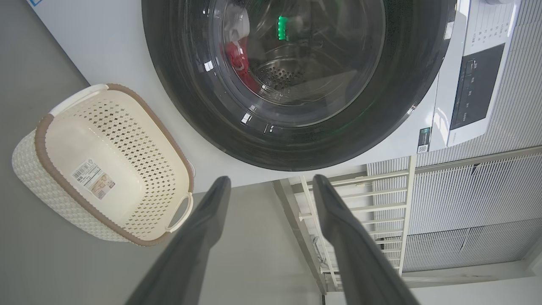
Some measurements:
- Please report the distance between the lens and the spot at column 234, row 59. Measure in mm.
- 451 millimeters
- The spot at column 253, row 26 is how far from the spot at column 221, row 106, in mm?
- 188 millimeters
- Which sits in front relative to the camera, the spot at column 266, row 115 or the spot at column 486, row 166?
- The spot at column 266, row 115
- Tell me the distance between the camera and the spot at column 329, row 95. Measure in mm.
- 420 millimeters
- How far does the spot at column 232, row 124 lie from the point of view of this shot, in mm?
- 415 millimeters
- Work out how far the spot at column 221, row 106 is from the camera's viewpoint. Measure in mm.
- 398 millimeters
